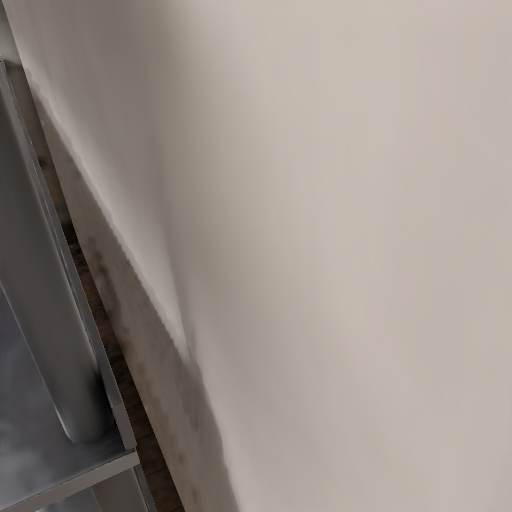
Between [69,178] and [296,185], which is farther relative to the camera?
[69,178]

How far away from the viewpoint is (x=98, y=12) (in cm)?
35.3

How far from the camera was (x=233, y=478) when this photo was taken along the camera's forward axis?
0.439 meters

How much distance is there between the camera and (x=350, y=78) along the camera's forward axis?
0.382 ft

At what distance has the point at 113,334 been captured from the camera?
6.140 feet

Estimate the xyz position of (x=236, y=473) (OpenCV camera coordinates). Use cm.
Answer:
(-1.7, 18.5, 41.7)

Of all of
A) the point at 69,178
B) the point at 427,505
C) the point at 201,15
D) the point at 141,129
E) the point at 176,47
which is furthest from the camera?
the point at 69,178

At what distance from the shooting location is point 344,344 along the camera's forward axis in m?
0.162

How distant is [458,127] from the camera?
9.2 cm

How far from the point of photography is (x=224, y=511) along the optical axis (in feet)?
1.849

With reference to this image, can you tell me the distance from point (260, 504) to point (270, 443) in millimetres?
111

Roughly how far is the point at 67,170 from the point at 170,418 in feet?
2.789

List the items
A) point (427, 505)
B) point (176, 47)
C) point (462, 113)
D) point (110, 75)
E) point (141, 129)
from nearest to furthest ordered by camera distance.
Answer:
point (462, 113) → point (427, 505) → point (176, 47) → point (141, 129) → point (110, 75)

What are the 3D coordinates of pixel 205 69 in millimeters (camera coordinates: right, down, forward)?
(-21, -76, 199)

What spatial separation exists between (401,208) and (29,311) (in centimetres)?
31.3

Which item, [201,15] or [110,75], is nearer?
[201,15]

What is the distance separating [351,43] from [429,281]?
2.27 inches

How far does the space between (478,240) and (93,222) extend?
105.4 cm

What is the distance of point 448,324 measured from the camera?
0.112 metres

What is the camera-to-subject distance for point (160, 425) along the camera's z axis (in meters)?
1.114

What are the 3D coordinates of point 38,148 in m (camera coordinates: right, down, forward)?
(-0.986, -0.487, 2.219)

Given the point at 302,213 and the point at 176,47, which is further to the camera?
the point at 176,47

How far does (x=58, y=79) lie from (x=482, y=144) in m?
0.831
